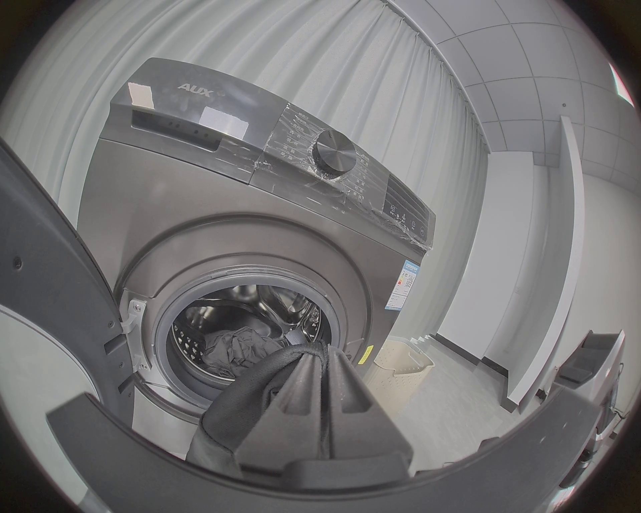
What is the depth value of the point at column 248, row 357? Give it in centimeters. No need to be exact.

around 41 centimeters

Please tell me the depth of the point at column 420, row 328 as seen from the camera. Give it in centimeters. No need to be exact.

around 167 centimeters

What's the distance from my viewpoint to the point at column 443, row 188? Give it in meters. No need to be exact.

around 1.21 meters

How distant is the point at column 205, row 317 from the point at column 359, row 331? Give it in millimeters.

around 464 millimeters

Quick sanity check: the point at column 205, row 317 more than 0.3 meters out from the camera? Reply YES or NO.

YES

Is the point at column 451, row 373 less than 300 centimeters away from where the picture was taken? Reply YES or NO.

YES

